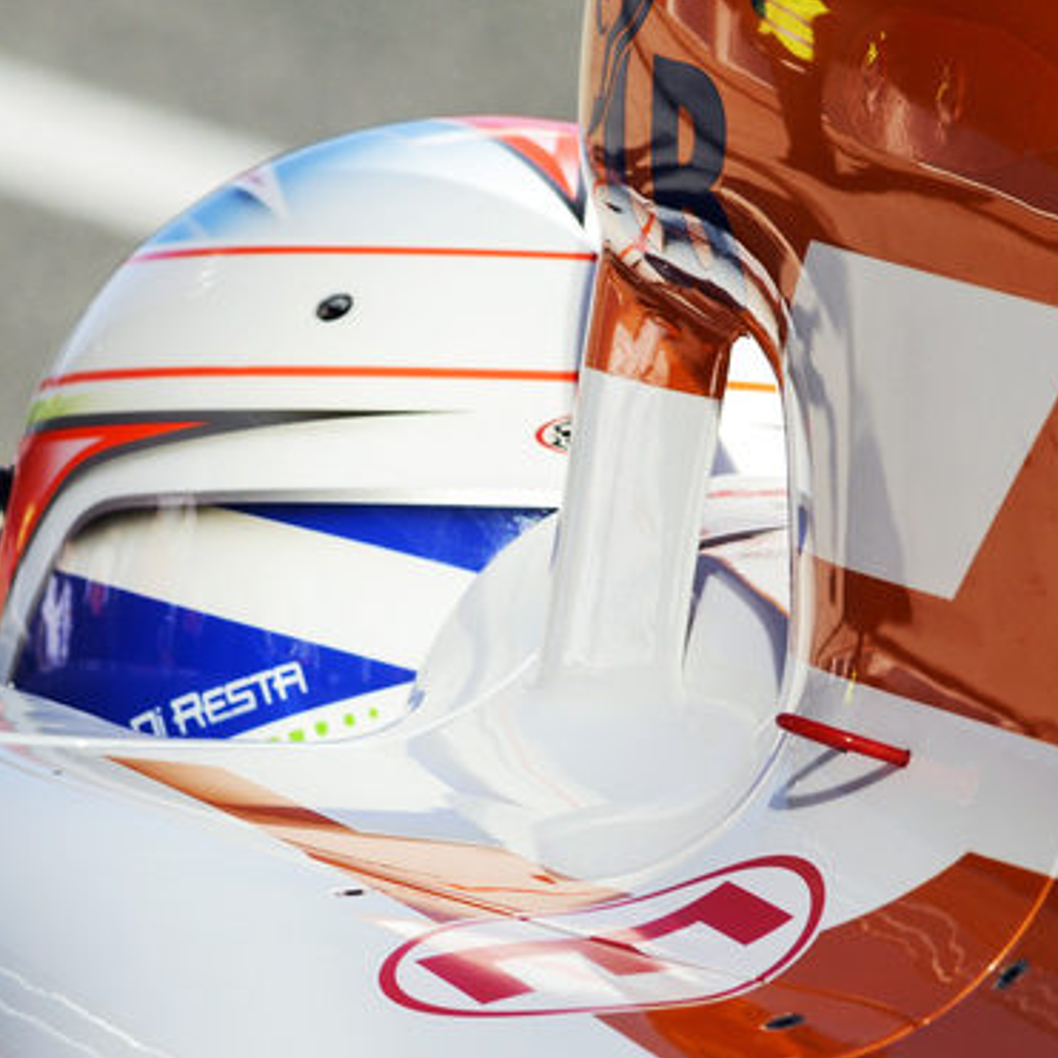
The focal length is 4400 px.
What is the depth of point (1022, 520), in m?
1.034
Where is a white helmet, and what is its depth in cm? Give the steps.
Location: (298, 437)
Endpoints: (58, 700), (571, 129)
Size in pixels = √((571 - 58)² + (700 - 129)²) = 768 px
True size ≈ 30.0 cm
Depth = focal length · true size / size in pixels = 4400 · 30.0 / 768 = 171.9 cm
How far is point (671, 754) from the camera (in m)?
1.278
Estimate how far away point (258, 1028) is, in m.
1.112
